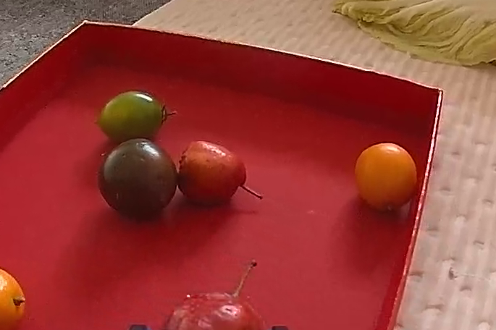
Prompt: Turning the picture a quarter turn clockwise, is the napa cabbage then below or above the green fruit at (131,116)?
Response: Below.

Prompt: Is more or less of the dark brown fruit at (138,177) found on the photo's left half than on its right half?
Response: More.

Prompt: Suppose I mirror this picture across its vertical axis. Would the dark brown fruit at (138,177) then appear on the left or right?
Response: Right.

